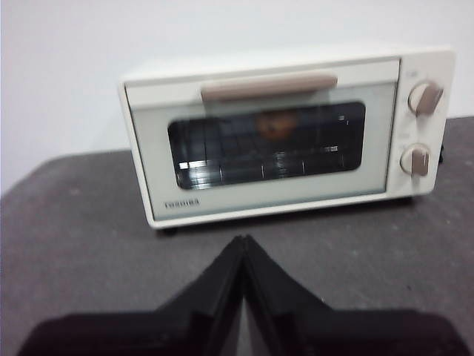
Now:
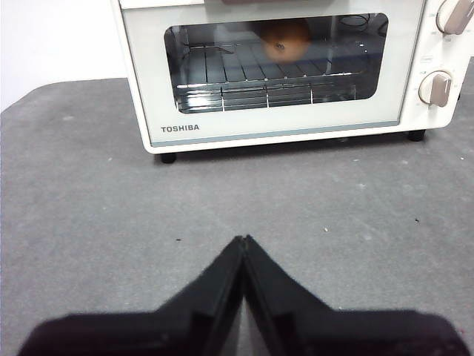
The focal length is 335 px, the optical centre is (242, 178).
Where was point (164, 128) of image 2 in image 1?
[166, 204]
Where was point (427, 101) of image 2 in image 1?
[409, 171]
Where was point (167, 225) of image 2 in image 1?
hidden
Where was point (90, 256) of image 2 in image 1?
hidden
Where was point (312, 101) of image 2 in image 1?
[305, 173]
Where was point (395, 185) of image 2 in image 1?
[387, 251]
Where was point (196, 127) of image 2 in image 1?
[196, 201]
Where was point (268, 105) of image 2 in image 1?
[264, 178]
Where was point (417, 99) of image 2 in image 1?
[399, 169]
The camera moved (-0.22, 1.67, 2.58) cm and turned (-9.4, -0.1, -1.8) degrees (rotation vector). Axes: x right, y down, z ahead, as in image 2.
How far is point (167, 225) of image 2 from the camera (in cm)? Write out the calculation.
Match in image 1: hidden, so can't triangulate
Depth by eye ~ 32.1 cm
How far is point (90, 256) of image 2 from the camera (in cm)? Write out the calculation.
Match in image 1: hidden, so can't triangulate
Depth by eye ~ 29.3 cm
